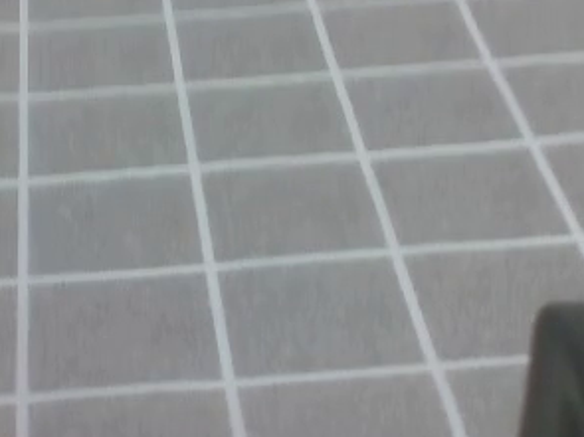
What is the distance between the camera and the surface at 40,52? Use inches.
15 in.
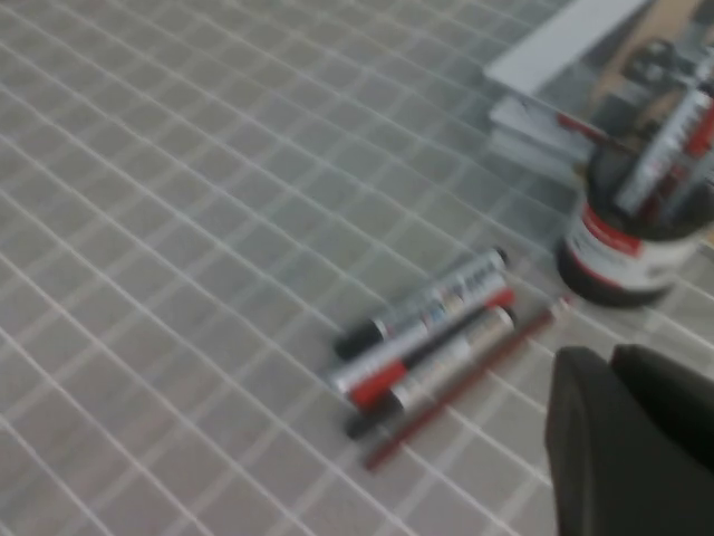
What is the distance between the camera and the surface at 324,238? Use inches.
21 in.
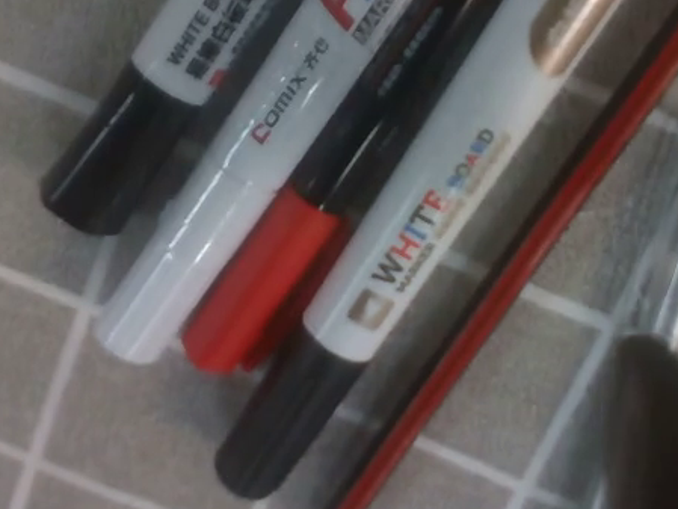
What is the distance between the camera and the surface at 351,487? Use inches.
8 in.
